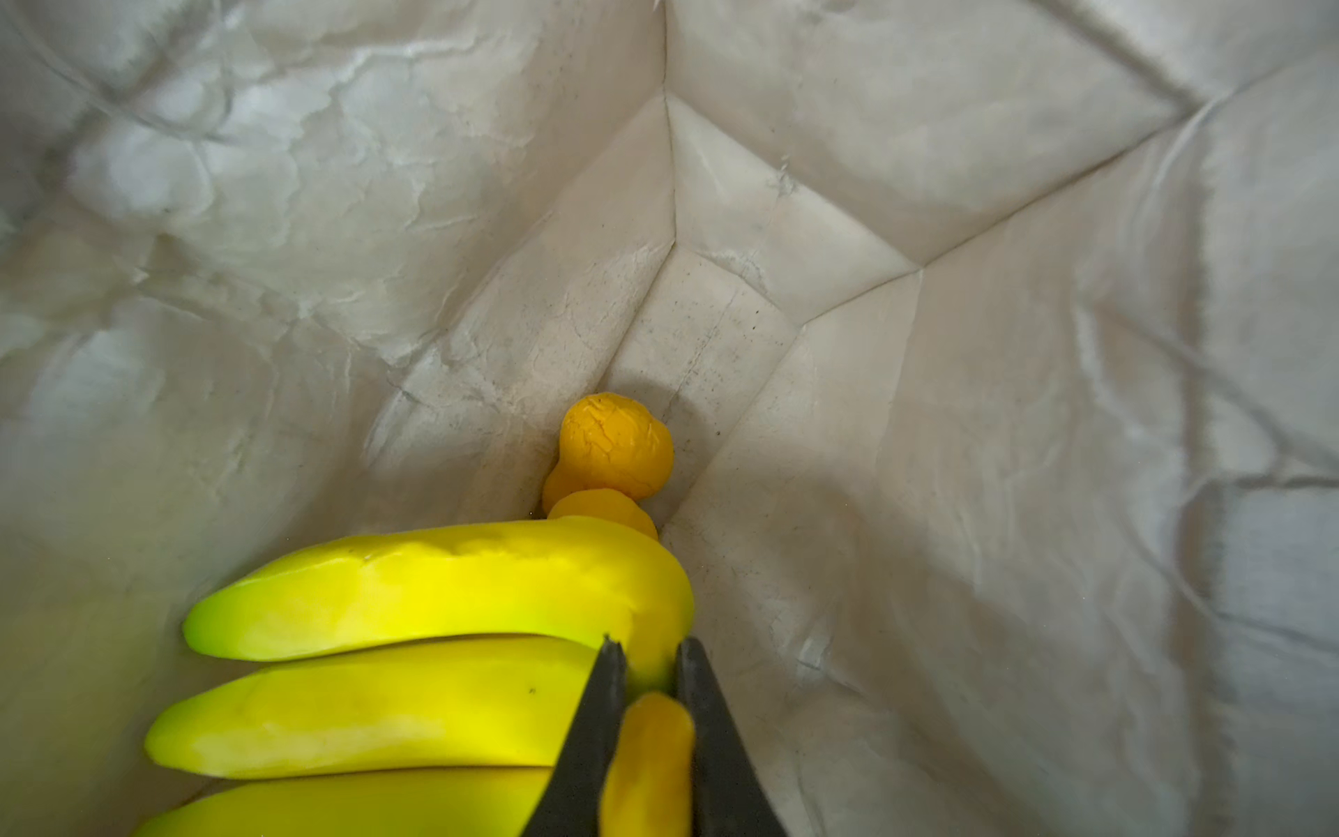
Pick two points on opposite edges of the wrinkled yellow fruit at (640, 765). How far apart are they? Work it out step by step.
Real span: about 1.1 cm
Endpoints: (611, 764), (691, 767)
Apparent span = sqrt((691 - 611)^2 + (767 - 764)^2) = 80 px
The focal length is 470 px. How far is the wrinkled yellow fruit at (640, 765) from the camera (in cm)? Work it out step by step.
Depth = focal length * real span / apparent span = 470 * 1.1 / 80 = 6.5 cm
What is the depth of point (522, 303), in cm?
22.5
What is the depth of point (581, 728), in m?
0.071
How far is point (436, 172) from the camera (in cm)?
14.1
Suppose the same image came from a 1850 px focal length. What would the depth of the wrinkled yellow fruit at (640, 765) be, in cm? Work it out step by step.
Depth = focal length * real span / apparent span = 1850 * 1.1 / 80 = 25.4 cm
